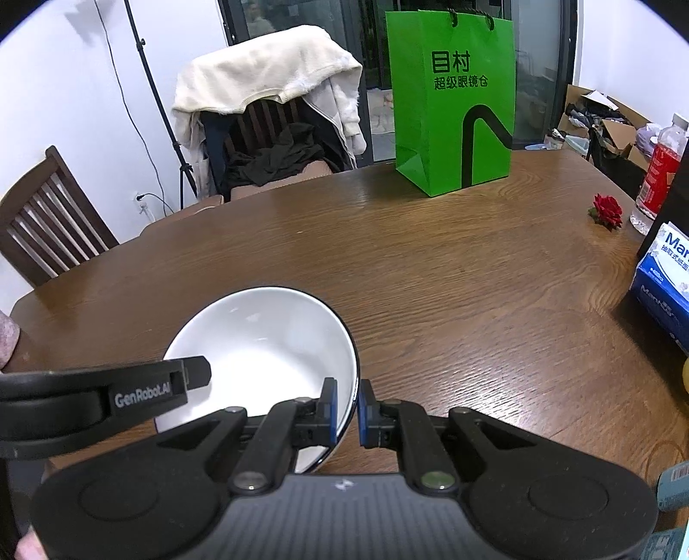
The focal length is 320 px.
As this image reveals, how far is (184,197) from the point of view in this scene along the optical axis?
1482 mm

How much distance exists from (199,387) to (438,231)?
336 millimetres

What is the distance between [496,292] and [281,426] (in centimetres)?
30.4

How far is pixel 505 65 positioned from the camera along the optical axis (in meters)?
0.309

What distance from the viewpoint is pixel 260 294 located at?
6.70 inches

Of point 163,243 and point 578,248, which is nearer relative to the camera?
point 578,248

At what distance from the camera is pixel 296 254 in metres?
0.394

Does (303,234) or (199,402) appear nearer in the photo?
(199,402)

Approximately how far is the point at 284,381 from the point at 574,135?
2519mm

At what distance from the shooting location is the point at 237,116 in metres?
0.949

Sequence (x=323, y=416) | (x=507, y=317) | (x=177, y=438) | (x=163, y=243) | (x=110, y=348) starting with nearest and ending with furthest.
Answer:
(x=177, y=438) < (x=323, y=416) < (x=507, y=317) < (x=110, y=348) < (x=163, y=243)

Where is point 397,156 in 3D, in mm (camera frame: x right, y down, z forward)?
(85, -250, 471)

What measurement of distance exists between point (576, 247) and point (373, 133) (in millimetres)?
2394

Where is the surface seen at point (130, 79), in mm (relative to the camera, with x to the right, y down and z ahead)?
(-983, -1058, 921)

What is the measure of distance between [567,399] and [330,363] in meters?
0.232

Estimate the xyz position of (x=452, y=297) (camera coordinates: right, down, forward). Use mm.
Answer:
(113, -14, 324)

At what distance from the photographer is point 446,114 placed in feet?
1.141

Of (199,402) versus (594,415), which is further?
(594,415)

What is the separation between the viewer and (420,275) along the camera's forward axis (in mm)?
347

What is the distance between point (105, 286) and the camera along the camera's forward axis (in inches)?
16.65

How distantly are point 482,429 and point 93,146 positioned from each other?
153.8 centimetres

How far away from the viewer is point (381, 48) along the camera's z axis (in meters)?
2.518

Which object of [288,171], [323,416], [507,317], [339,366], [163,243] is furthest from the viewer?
[288,171]
